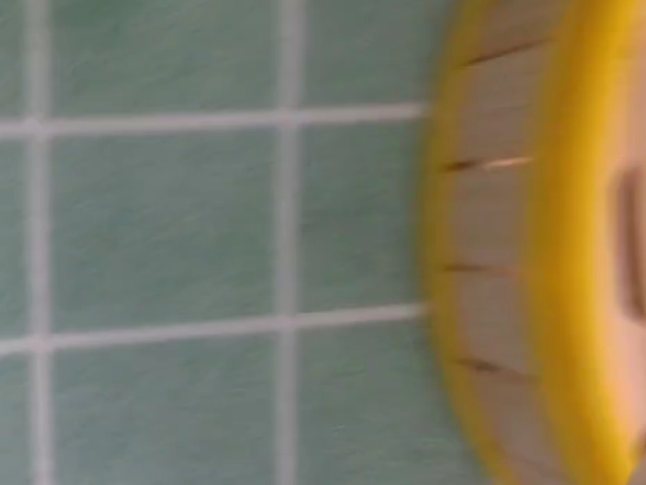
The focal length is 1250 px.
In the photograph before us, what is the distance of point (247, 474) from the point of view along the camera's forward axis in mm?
259

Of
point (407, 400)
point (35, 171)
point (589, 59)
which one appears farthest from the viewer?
point (407, 400)

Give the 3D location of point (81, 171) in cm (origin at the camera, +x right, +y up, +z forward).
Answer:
(-4.8, 1.4, 24.7)

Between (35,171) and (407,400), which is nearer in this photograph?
(35,171)

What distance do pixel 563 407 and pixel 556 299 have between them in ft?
0.06

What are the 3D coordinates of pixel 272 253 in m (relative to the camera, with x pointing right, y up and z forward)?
(-0.010, -0.002, 0.259)

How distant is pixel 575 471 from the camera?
0.21m

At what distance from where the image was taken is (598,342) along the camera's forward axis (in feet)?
0.70

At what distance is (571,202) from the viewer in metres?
0.21

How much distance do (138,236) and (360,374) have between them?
5.6 centimetres

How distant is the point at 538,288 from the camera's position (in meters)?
0.21

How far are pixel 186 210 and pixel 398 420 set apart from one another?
6.4 cm

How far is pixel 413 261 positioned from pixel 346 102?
3.6 centimetres

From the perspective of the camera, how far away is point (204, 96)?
0.25m

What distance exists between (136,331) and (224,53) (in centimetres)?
5.9

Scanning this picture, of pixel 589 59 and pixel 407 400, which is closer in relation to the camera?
pixel 589 59

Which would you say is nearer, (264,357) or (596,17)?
(596,17)

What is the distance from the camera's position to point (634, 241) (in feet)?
0.82

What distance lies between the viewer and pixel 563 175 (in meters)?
0.21

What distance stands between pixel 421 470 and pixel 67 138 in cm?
10.3

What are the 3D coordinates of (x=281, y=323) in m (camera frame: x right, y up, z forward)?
(-0.009, -0.017, 0.260)

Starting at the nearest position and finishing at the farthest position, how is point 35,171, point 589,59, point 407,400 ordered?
point 589,59 → point 35,171 → point 407,400

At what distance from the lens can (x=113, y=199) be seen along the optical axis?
0.25 meters
